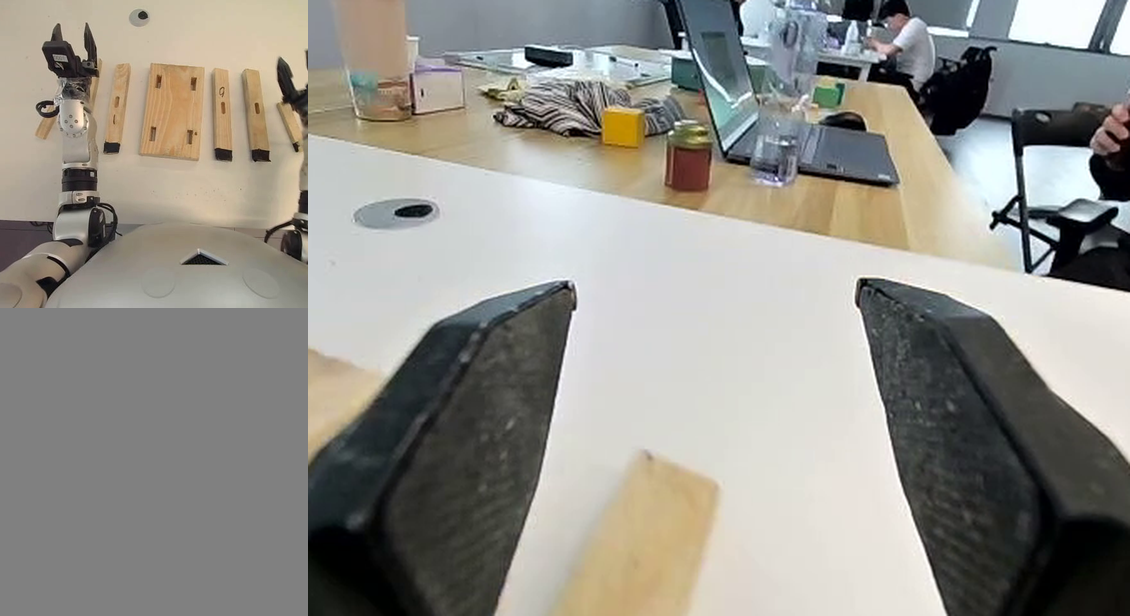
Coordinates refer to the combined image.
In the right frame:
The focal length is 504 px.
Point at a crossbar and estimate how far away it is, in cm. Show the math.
Pixel: (623, 561)
Edges: (581, 552), (687, 608)
Span in pixels = √((687 − 581)² + (608 − 552)²) = 120 px
Real span ≈ 3.4 cm
Distance from the camera = focal length × real span ÷ span in pixels = 504 × 3.4 ÷ 120 = 14.3 cm
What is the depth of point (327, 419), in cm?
18.2
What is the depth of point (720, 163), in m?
0.689
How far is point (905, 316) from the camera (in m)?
0.079
